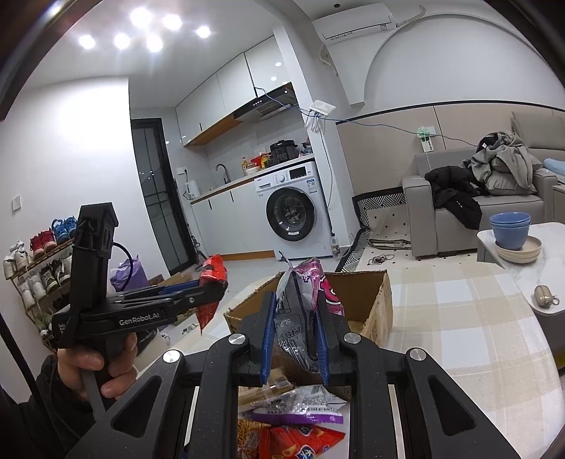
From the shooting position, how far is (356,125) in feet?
7.24

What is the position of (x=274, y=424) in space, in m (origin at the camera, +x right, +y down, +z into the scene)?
(-0.018, 0.178, 0.158)

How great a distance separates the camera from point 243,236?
2.75 meters

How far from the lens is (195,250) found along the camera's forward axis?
318.0cm

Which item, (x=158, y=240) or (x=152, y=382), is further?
(x=158, y=240)

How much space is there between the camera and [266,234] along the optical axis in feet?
8.36

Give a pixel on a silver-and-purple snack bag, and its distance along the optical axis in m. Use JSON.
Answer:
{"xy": [300, 311], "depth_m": 0.110}

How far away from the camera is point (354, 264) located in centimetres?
172.2

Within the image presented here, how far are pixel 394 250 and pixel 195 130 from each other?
3125 mm

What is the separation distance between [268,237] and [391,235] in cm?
140.4

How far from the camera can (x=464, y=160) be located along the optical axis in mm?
1613

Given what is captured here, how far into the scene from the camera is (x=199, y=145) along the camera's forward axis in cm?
319.9

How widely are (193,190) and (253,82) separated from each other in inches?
73.21

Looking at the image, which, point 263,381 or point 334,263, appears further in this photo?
point 334,263

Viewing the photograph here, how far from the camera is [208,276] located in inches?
7.43

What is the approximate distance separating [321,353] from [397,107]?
8.958 ft

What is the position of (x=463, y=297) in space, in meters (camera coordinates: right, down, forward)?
(0.340, 0.106, 0.322)
